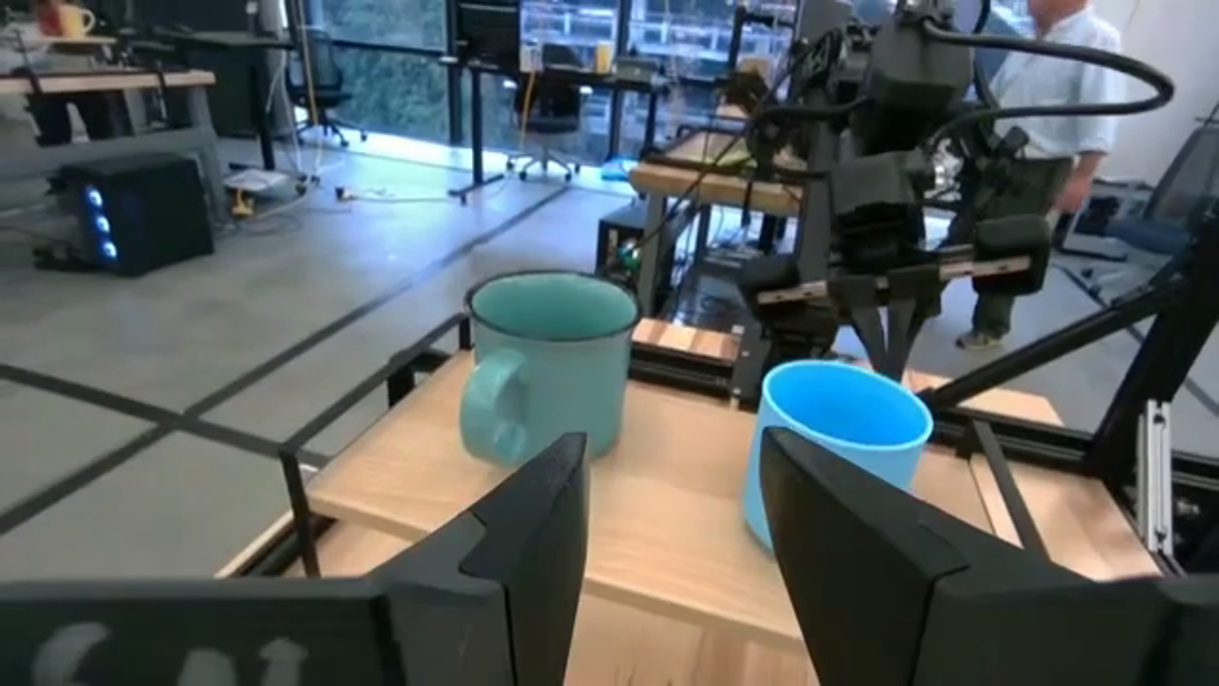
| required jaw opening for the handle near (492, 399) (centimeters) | 3.3 |
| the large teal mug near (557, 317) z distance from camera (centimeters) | 41.8 |
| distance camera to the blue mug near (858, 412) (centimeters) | 35.2 |
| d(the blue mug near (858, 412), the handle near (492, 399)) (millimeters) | 207 |
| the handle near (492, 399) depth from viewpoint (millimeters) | 342 |
